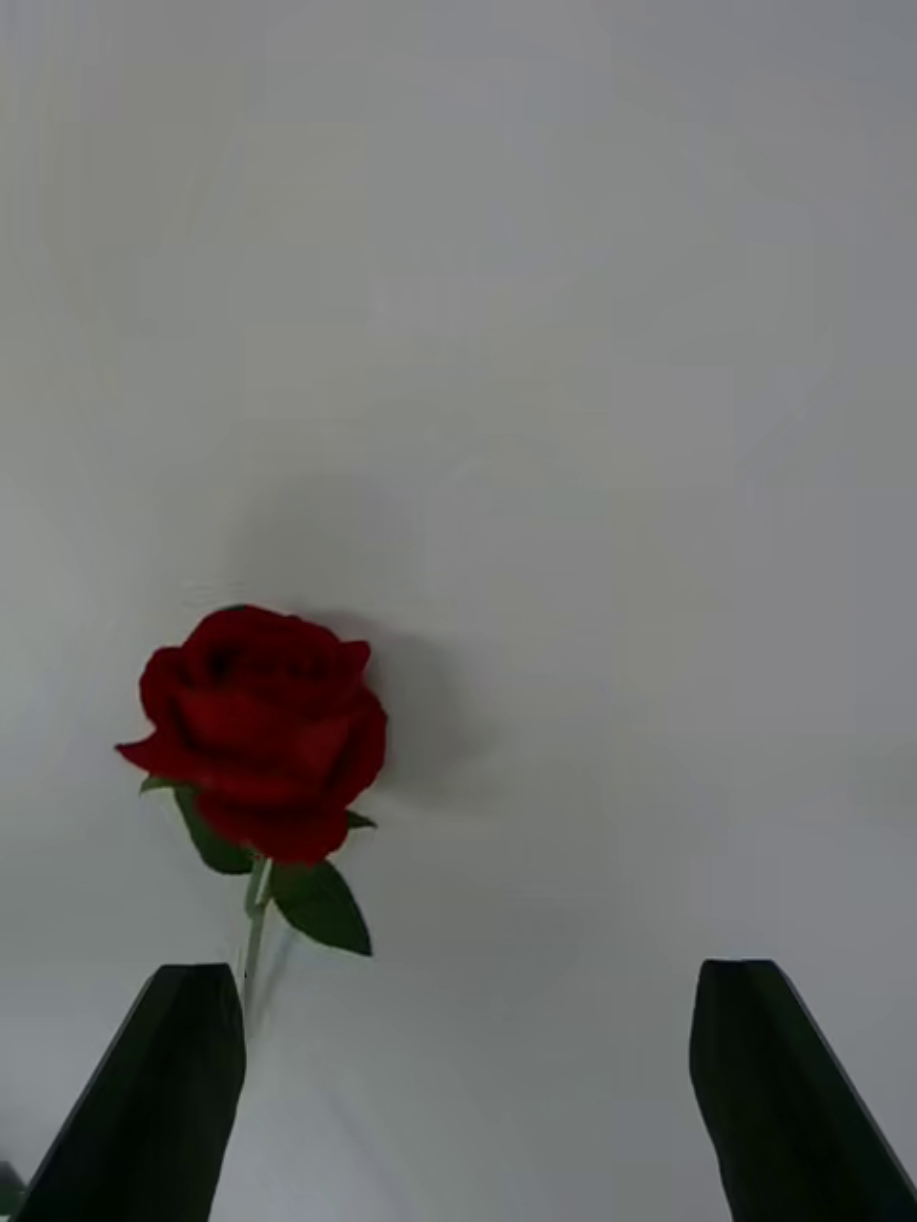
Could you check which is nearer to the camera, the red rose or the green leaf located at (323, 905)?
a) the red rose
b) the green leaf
a
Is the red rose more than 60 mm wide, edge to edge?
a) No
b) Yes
b
